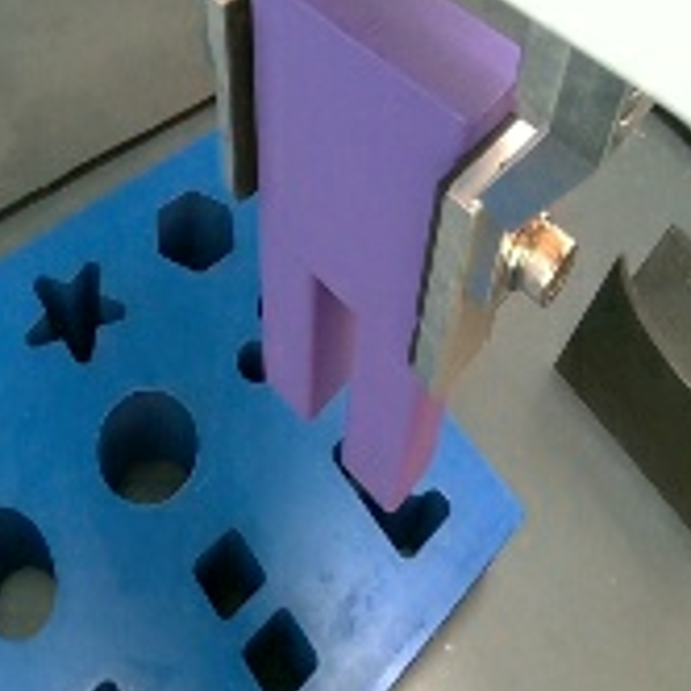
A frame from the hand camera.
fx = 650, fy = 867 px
Q: From the camera, how far is pixel 197,56 (centimetres)? Round it. Spell it out.
A: forty-four centimetres
Q: If I'm looking through this camera, how far away is pixel 572,14 (centimetres)? Round it. Spell it out.
A: eight centimetres
Q: Given pixel 493,493 and pixel 185,6, return the one farther from the camera.
A: pixel 185,6
Q: Please give distance of pixel 572,14 from pixel 493,493. Report lengths in centimetres. Round it. Spell it out.
A: twenty-four centimetres
Q: How far is pixel 634,77 from pixel 197,56 (centimetres)? Round it. Spell it out.
A: forty centimetres
